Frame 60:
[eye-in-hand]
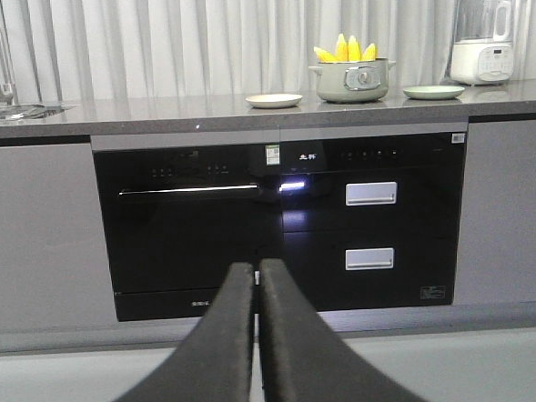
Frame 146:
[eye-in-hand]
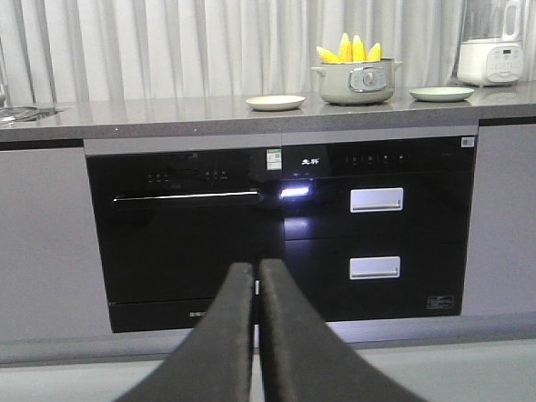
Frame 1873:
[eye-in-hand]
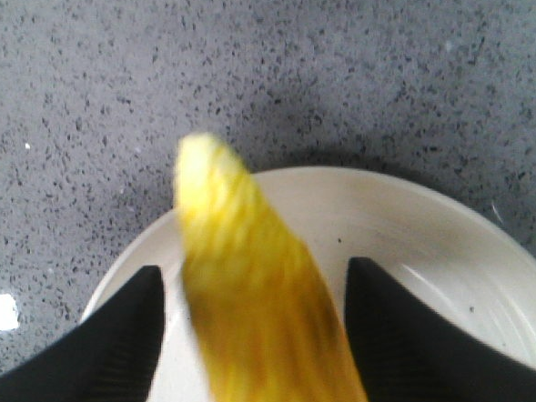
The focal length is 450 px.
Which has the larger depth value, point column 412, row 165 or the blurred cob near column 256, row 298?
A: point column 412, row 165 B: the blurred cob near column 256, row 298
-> A
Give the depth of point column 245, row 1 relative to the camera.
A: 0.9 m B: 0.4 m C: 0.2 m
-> C
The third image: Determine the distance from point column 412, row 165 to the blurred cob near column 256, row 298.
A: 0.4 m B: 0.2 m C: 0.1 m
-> C
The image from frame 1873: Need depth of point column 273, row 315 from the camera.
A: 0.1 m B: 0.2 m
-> A
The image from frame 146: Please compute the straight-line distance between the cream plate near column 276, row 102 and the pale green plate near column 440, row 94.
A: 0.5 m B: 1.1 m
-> A
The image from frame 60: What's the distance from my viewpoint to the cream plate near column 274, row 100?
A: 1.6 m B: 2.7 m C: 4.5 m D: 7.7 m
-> A
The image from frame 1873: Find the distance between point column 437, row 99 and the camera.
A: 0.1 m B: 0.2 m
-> B
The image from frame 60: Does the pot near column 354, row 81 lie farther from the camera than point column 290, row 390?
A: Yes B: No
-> A
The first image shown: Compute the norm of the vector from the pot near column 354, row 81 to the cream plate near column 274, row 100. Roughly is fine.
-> 0.3 m
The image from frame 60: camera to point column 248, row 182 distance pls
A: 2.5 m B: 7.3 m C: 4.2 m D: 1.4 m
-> D
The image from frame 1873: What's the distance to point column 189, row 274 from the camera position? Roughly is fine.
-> 0.1 m
